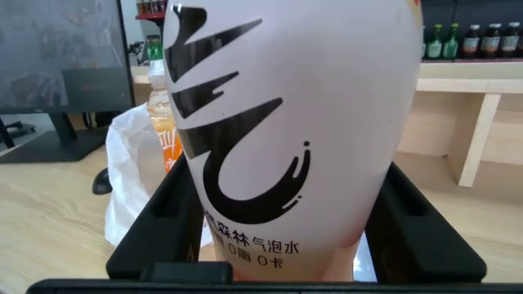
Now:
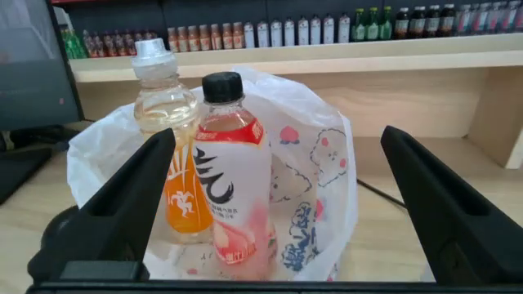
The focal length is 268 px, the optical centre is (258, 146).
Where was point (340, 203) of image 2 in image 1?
hidden
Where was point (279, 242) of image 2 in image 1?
hidden
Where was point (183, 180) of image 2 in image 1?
[172, 152]
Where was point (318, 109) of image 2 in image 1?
hidden
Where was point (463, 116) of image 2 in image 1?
[443, 136]
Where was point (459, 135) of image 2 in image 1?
[439, 154]
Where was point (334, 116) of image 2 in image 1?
hidden
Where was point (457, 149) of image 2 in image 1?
[429, 166]
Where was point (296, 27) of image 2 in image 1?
hidden
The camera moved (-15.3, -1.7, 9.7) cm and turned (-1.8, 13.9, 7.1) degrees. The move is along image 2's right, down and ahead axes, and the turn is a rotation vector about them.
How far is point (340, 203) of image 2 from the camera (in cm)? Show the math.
Match in image 1: hidden, so can't triangulate
Estimated depth ≈ 26.8 cm
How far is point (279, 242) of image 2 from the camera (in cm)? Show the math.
Match in image 1: hidden, so can't triangulate
Estimated depth ≈ 31.9 cm
